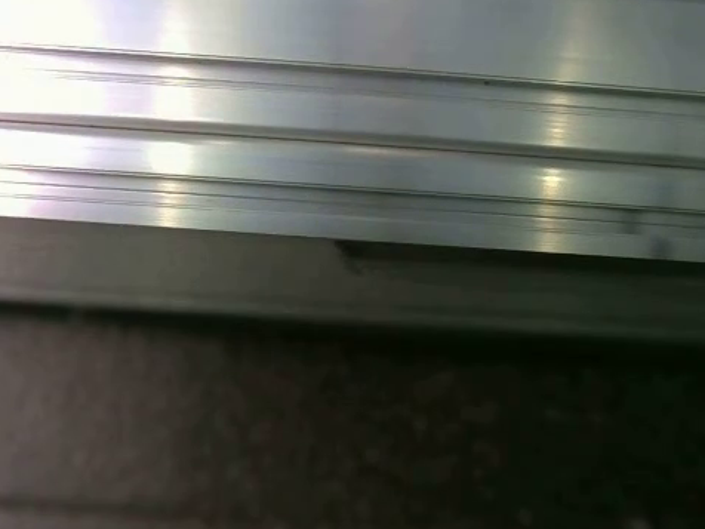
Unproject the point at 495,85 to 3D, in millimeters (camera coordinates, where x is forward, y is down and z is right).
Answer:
(197, -61, 48)

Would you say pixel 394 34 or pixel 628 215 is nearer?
pixel 394 34

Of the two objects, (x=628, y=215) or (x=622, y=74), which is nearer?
(x=622, y=74)

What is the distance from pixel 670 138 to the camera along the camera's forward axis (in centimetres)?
20.5

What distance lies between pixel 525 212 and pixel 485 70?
0.174 feet

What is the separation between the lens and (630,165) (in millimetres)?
209

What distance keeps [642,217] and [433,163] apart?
0.081 meters

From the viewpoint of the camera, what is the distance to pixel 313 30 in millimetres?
190

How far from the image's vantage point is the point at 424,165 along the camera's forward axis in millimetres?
205

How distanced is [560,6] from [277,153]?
0.347ft

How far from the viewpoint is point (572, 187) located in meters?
0.212

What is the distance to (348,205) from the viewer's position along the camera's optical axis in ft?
0.688

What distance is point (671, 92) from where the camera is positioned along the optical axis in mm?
199

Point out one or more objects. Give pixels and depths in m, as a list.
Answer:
- ribbed aluminium table (342,52): 0.192 m

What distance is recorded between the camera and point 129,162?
0.654 ft

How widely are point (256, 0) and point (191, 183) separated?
65 mm

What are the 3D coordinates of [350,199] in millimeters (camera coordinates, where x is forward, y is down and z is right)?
(209, -23, -1)

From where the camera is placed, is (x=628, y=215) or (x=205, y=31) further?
(x=628, y=215)
